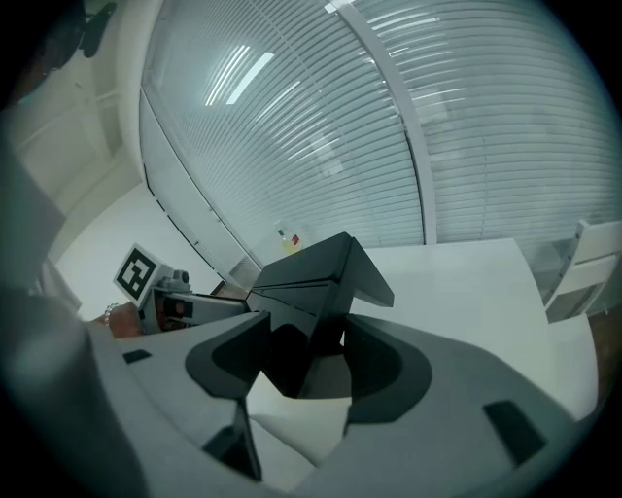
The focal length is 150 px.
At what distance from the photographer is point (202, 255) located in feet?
7.596

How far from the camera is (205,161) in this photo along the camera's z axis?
62.2cm

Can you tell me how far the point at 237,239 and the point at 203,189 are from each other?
0.421 meters

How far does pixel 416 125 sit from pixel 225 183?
81.0 centimetres

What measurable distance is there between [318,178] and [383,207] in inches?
8.97

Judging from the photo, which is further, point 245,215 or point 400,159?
point 245,215

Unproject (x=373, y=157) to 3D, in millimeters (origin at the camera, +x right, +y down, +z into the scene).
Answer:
(165, -238, 339)

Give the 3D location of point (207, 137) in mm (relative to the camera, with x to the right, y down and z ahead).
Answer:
(-487, -510, 507)

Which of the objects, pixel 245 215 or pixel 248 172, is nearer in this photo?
pixel 248 172

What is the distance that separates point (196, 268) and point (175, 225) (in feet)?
3.011

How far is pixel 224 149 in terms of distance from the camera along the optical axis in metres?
0.521

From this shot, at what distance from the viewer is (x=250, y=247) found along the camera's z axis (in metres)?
1.016

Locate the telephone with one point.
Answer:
[311, 291]

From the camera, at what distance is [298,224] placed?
63.8cm

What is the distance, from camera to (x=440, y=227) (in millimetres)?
359

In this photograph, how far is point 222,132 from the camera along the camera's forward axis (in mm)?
465

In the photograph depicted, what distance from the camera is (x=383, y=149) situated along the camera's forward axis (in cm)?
31.4

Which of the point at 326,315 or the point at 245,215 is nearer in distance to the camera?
the point at 326,315
